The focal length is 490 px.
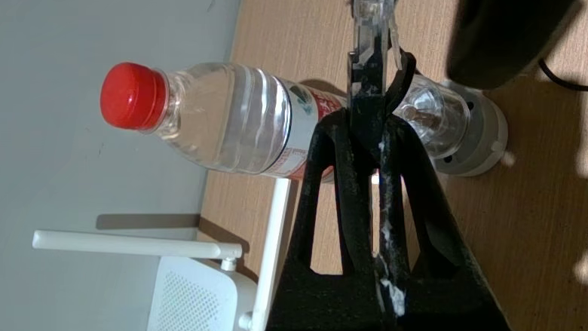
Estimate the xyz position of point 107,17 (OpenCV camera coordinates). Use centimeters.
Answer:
(-17.0, -13.6, 45.4)

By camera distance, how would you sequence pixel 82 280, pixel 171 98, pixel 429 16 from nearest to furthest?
pixel 171 98, pixel 429 16, pixel 82 280

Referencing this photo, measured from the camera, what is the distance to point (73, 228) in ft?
1.496

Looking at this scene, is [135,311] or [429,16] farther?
[135,311]

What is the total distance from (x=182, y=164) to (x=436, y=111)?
31.4 centimetres

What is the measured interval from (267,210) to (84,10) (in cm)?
24.3

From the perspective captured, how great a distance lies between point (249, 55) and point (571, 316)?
38.8cm

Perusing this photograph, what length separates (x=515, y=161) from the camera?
12.28 inches

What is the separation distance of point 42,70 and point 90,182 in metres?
0.107

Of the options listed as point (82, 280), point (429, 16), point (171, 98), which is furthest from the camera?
point (82, 280)

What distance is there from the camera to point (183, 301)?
47.7 cm

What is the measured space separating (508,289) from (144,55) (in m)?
0.381

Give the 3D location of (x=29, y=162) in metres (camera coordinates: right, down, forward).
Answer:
(-0.222, -0.003, 0.425)

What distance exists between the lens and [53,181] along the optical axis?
0.439 metres

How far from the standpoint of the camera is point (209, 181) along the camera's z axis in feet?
1.746

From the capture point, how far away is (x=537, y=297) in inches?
11.63

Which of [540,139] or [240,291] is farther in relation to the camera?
[240,291]

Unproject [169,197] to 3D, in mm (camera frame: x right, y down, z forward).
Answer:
(-129, 32, 518)

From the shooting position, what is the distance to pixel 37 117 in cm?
42.5

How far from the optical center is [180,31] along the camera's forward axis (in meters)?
0.507

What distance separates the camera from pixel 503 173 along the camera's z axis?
317 mm

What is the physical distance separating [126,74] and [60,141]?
0.763ft

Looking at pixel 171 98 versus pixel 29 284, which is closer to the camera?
pixel 171 98
